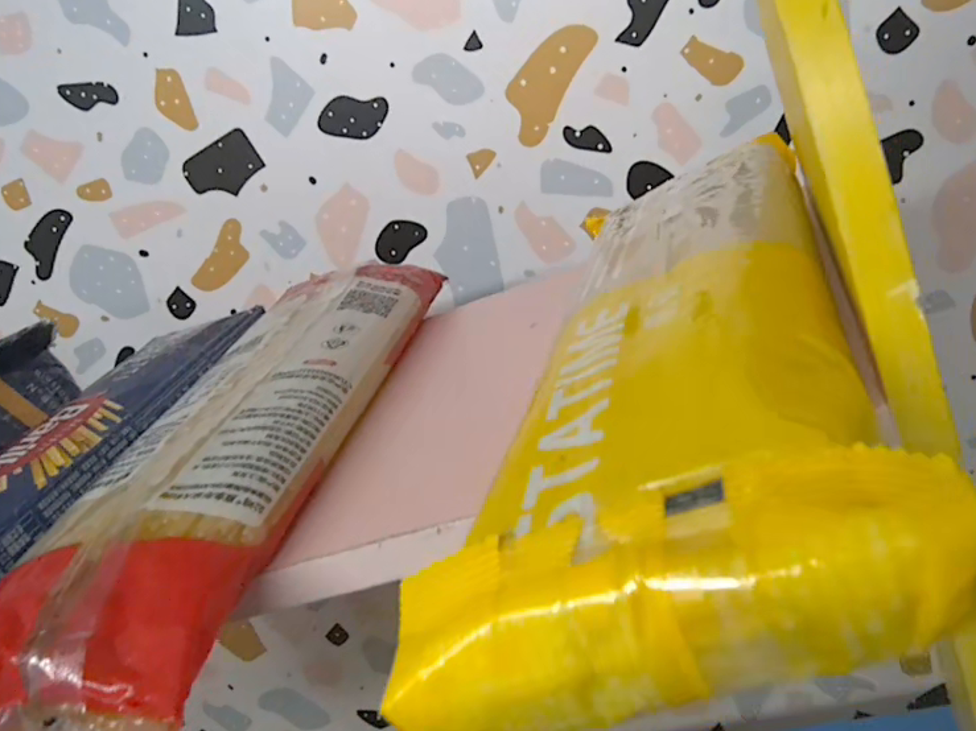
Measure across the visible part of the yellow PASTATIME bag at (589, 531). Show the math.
Real span ≈ 9.5 cm
Endpoints: (402, 636), (861, 380)
Span in pixels = √((861 - 402)² + (636 - 380)²) = 526 px
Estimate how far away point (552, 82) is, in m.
0.549
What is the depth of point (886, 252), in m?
0.183
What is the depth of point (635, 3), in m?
0.525
